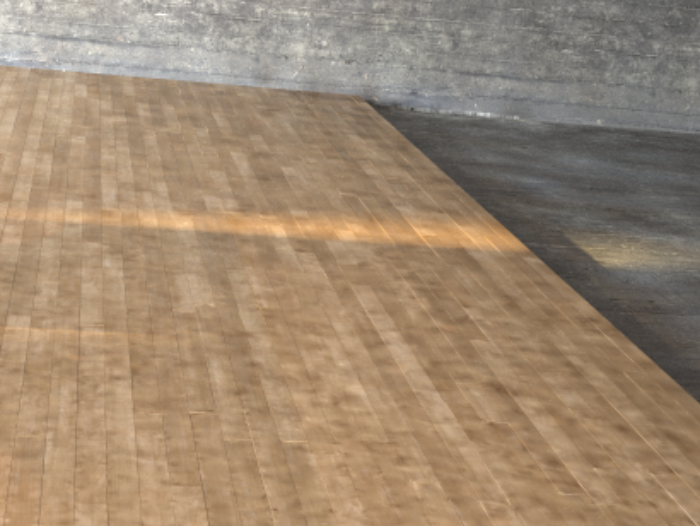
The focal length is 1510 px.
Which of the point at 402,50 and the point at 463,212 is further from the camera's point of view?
the point at 402,50

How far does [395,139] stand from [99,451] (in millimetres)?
5436

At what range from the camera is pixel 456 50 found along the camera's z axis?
10925 mm

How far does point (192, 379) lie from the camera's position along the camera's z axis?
4.58 metres

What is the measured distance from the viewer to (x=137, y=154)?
7.84m

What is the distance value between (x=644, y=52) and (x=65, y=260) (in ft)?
21.5

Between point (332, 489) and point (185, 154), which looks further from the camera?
point (185, 154)

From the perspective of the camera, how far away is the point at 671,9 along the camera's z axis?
11112 millimetres

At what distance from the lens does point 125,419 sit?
4.22 metres

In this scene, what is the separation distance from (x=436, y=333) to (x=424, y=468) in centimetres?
125

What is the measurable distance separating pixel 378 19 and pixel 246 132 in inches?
90.2

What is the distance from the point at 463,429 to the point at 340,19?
6675mm

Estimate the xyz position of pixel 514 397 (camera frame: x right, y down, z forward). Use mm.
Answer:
(508, 407, 4761)

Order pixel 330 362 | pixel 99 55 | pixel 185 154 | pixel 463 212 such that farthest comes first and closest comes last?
1. pixel 99 55
2. pixel 185 154
3. pixel 463 212
4. pixel 330 362

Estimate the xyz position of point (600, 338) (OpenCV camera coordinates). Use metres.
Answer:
(0.89, 0.27, 5.48)

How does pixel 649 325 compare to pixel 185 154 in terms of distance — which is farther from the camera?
pixel 185 154

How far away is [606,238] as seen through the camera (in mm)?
7495

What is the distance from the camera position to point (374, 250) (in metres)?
6.40

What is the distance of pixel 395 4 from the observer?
10.8m

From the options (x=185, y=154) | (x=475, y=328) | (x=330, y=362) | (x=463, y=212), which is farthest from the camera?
(x=185, y=154)

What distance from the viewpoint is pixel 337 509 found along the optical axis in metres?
3.80

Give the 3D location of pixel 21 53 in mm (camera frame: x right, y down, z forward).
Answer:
(-2296, -1453, 10409)

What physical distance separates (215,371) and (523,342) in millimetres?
1205
